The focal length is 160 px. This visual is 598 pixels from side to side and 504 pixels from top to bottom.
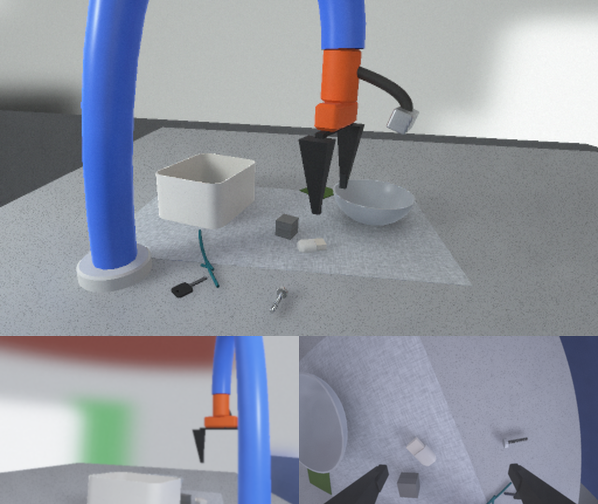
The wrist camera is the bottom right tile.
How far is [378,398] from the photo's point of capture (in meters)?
0.217

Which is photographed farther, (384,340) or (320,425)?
(320,425)

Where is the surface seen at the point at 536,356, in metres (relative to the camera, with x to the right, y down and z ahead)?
(0.128, -0.093, 0.203)

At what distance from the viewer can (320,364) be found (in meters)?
0.197

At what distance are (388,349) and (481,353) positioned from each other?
0.412 feet

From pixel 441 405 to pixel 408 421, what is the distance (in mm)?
52

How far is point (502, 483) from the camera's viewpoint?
0.265 m

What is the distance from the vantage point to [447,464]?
0.818ft

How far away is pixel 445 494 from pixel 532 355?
0.879 feet

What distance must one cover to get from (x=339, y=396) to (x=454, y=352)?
0.185 m

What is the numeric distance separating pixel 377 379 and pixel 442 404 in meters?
0.099

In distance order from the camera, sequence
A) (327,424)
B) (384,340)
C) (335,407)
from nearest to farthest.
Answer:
(335,407) < (384,340) < (327,424)

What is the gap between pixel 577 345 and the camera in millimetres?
325

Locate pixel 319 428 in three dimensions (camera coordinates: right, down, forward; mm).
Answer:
(-228, 14, 225)

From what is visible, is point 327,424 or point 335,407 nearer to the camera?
point 335,407

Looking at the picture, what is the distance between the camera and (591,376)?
12.81 inches

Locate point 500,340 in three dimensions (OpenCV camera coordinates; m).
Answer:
(0.071, -0.109, 0.197)

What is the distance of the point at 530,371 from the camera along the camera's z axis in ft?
0.687

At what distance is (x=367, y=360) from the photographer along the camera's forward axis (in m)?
0.201

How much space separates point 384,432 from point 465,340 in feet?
0.577

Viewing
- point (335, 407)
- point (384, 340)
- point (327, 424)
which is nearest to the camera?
point (335, 407)

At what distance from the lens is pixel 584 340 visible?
0.290 meters
